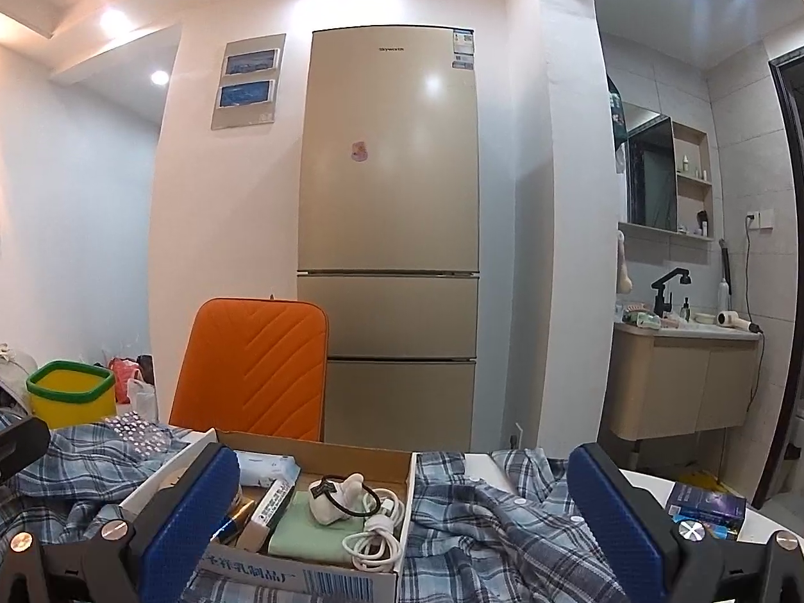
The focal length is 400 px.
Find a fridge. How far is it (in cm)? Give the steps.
Location: (388, 212)
Opposite edges: (298, 235), (478, 239)
Span in the image = sqrt((478 - 298)^2 + (239 - 235)^2) = 180 px
Physical span: about 51.1 cm
Distance from the camera = focal length * physical span / span in the image = 400 * 51.1 / 180 = 113.6 cm
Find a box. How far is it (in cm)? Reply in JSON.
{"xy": [388, 469], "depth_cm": 40.4}
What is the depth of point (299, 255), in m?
1.083
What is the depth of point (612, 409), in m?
1.309
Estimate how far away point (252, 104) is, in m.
1.483
